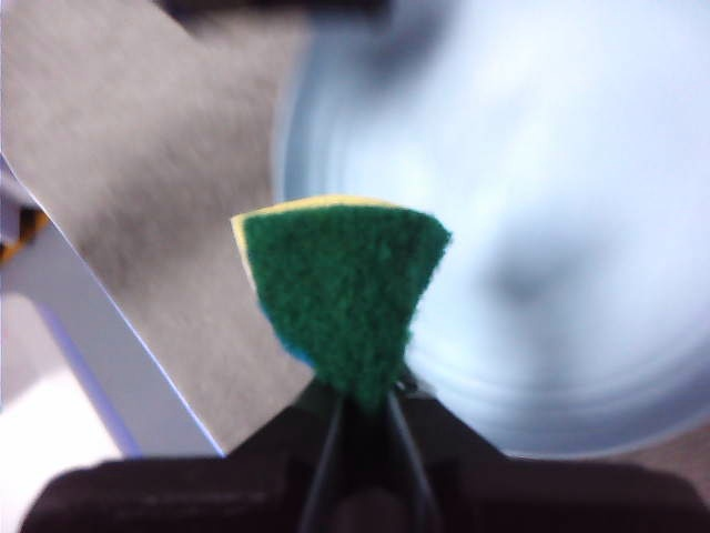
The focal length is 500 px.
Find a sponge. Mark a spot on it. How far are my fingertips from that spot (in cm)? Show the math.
Where the fingertips would meet: at (363, 361), depth ≈ 13.4 cm
Sponge: at (338, 265), depth ≈ 10.3 cm
Forward = object depth − fingertip depth = 10.3 − 13.4 = -3.1 cm
Right of the fingertips ≈ -0.5 cm
Down from the fingertips ≈ -2.6 cm
Total distance = √(forward² + right² + down²) = √((-3.1)² + (-0.5)² + (-2.6)²) = 4.1 cm
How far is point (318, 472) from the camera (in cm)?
7.5
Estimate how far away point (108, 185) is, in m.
0.401
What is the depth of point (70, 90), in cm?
46.3
